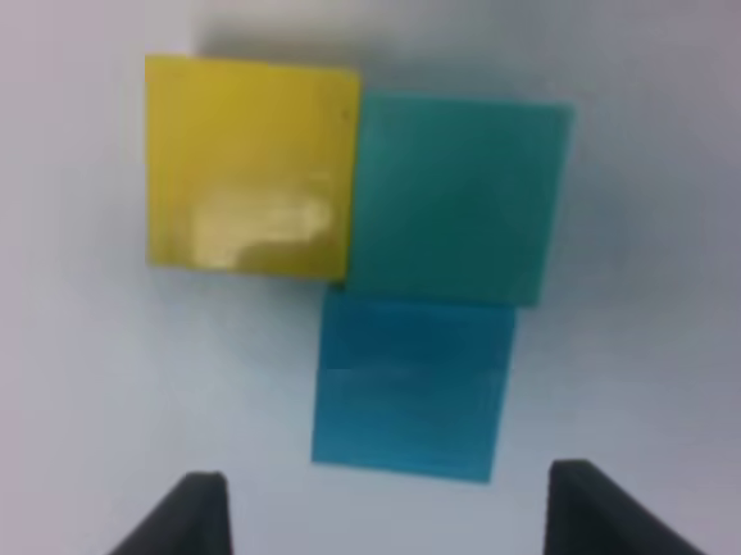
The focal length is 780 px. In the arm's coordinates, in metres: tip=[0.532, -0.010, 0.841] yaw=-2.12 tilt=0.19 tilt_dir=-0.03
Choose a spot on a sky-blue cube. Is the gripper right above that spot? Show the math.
Sky-blue cube: at (412, 386)
Spot straight below the gripper: (377, 407)
Offset right in the image ≈ 0.007 m
Offset up in the image ≈ 0.004 m
Image right, in the arm's axes = (cos(yaw), sin(yaw)) = (cos(-2.12), sin(-2.12)) = (-0.522, -0.853)
Image up, in the arm's axes = (-sin(yaw), cos(yaw)) = (0.853, -0.522)
Move = offset right * image right + offset up * image up = 0.007 * (-0.522, -0.853) + 0.004 * (0.853, -0.522) = (0.000, -0.008) m
Target = tip + move = (0.532, -0.010) + (0.000, -0.008) = (0.532, -0.018) m
Distance to move = sqrt(0.000^2 + (-0.008)^2) = 0.008 m
Lined up (within 0.02 m)? 0.008 < 0.02, so yes
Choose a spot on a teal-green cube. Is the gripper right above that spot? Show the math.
Teal-green cube: at (457, 199)
Spot straight below the gripper: (377, 407)
Offset right in the image ≈ 0.014 m
Offset up in the image ≈ 0.042 m
Image right, in the arm's axes = (cos(yaw), sin(yaw)) = (cos(-2.12), sin(-2.12)) = (-0.522, -0.853)
Image up, in the arm's axes = (-sin(yaw), cos(yaw)) = (0.853, -0.522)
Move = offset right * image right + offset up * image up = 0.014 * (-0.522, -0.853) + 0.042 * (0.853, -0.522) = (0.029, -0.034) m
Target = tip + move = (0.532, -0.010) + (0.029, -0.034) = (0.561, -0.044) m
Distance to move = sqrt(0.029^2 + (-0.034)^2) = 0.045 m
Lined up (within 0.02 m)? 0.045 >= 0.02, so no
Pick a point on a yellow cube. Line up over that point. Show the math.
Yellow cube: at (251, 167)
Spot straight below the gripper: (377, 407)
Offset right in the image ≈ -0.025 m
Offset up in the image ≈ 0.048 m
Image right, in the arm's axes = (cos(yaw), sin(yaw)) = (cos(-2.12), sin(-2.12)) = (-0.522, -0.853)
Image up, in the arm's axes = (-sin(yaw), cos(yaw)) = (0.853, -0.522)
Move = offset right * image right + offset up * image up = -0.025 * (-0.522, -0.853) + 0.048 * (0.853, -0.522) = (0.054, -0.004) m
Target = tip + move = (0.532, -0.010) + (0.054, -0.004) = (0.586, -0.014) m
Distance to move = sqrt(0.054^2 + (-0.004)^2) = 0.054 m
Lined up before moving (within 0.02 m)? 0.054 >= 0.02, so no
